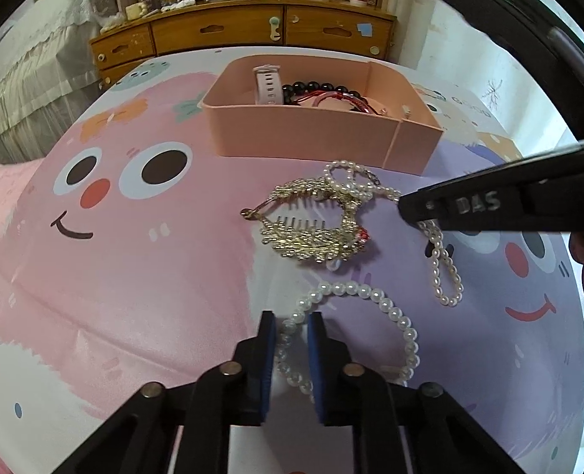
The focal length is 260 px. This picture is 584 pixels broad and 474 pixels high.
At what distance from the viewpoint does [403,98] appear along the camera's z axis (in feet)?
0.696

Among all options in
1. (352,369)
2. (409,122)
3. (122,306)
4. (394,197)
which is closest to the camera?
(352,369)

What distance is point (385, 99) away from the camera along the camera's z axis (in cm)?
24.5

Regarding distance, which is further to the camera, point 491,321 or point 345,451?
point 491,321

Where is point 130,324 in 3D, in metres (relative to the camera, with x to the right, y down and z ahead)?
(-0.094, 0.049, 0.121)

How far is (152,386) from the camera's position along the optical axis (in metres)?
0.063

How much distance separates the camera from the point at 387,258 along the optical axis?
15.1 centimetres

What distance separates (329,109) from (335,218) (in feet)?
0.240

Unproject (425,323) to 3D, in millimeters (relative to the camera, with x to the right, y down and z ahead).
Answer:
(78, 49, 129)

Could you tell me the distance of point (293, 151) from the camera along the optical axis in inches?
7.39

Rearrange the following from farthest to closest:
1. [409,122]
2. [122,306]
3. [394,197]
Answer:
[394,197] > [409,122] > [122,306]

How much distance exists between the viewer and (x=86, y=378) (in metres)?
0.099

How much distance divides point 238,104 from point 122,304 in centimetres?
20.3

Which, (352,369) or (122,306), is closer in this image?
(352,369)

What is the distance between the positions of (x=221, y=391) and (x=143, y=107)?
1.066ft

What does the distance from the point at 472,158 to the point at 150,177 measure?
1.038 ft

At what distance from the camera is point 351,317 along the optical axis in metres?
0.131

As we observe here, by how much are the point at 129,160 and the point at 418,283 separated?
9.99 inches

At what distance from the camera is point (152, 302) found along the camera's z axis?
13.0 centimetres

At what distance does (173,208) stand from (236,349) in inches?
4.54

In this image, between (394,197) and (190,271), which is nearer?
(190,271)

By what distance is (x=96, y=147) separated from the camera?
0.212 metres

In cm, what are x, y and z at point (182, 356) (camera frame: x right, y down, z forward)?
(-5.8, 6.2, 11.5)
